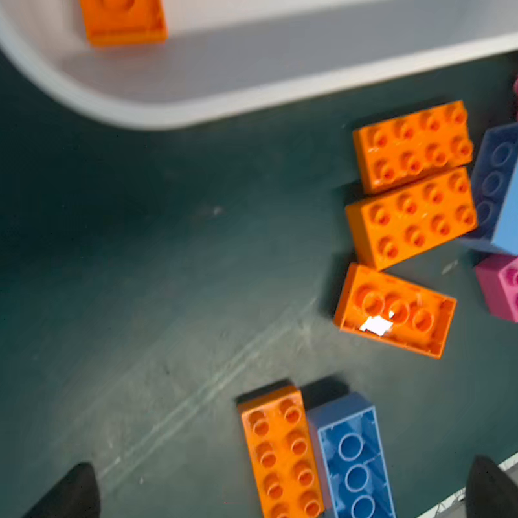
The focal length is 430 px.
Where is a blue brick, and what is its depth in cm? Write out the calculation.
Position in the image: (348, 452)
Edges: (325, 479), (385, 466)
Span in pixels = √((385 − 325)² + (479 − 466)²) = 61 px
Real span ≈ 3.2 cm
Distance from the camera = focal length × real span ÷ span in pixels = 430 × 3.2 ÷ 61 = 22.6 cm
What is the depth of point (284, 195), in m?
0.22
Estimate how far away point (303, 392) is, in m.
0.23
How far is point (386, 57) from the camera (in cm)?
15.8
